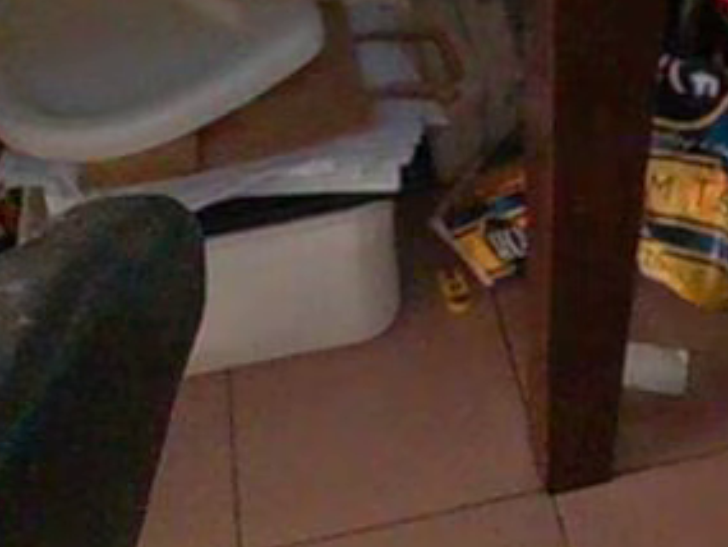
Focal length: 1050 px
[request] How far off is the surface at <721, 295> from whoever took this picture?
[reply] 94.8 cm
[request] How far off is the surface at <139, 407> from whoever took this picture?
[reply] 8.7 cm
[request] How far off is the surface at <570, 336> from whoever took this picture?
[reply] 73.0 cm
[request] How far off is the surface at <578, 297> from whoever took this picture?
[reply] 69.5 cm
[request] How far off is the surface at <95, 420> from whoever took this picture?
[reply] 7.8 cm
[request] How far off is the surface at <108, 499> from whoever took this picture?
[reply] 8.0 cm
